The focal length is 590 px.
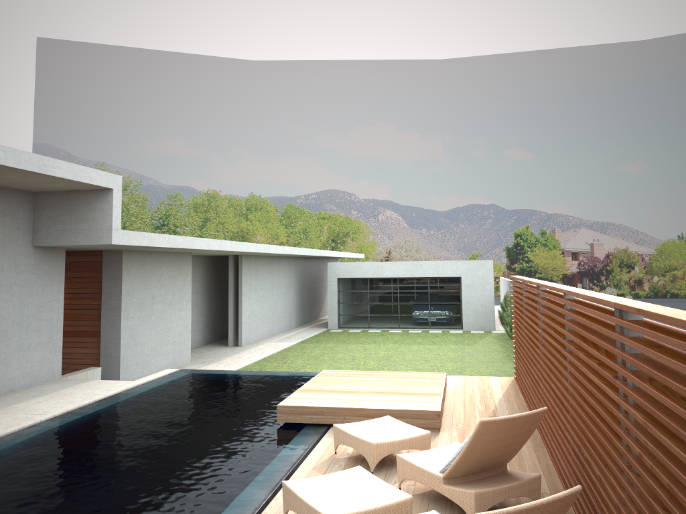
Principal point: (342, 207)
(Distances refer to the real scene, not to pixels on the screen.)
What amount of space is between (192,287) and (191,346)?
187cm

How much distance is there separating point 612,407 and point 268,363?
1338cm

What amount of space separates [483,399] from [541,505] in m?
5.94

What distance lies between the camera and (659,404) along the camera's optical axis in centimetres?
268

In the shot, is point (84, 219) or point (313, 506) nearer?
point (313, 506)

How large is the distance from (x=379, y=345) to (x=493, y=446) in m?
15.1

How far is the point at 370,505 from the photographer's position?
415cm

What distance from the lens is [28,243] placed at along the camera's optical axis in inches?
391

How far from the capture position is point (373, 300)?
24662 mm

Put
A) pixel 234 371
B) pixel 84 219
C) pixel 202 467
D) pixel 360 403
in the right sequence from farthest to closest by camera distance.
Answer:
pixel 234 371
pixel 84 219
pixel 360 403
pixel 202 467

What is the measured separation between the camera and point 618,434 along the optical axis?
134 inches

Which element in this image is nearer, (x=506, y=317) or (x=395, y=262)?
(x=506, y=317)

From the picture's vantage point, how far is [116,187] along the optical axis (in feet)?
32.5

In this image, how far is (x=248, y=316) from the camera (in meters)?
19.9

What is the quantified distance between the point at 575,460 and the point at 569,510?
49 centimetres

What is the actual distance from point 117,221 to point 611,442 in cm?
840

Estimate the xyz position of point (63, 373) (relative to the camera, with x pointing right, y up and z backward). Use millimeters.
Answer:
(-6124, -3633, -12962)

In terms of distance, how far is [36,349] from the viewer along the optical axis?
32.9 ft

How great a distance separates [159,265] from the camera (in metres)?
14.2

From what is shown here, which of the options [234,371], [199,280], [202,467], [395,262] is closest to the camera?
[202,467]

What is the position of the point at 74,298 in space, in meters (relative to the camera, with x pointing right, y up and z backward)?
(-5.94, -2.01, -13.08)

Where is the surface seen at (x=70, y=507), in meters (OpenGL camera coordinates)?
(-2.25, -2.48, -4.88)

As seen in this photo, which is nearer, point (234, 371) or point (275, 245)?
point (234, 371)
